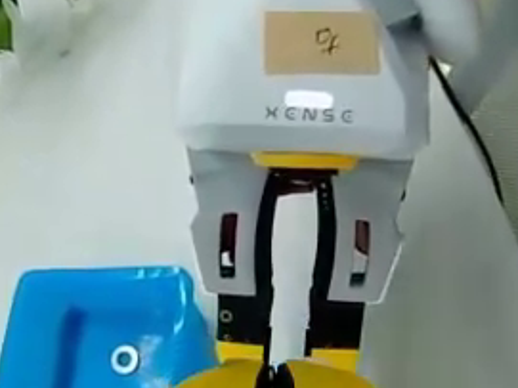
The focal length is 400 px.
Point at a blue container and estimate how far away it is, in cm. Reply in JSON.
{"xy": [100, 341], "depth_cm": 24.0}
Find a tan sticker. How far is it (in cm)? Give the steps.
Location: (304, 43)
Endpoints: (264, 43), (377, 43)
Apparent span = 377 - 264 = 113 px
Physical span ≈ 2.5 cm
Distance from the camera = focal length * physical span / apparent span = 400 * 2.5 / 113 = 8.8 cm
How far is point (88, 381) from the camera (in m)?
0.220
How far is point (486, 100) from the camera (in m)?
0.352
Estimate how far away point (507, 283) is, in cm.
23.7
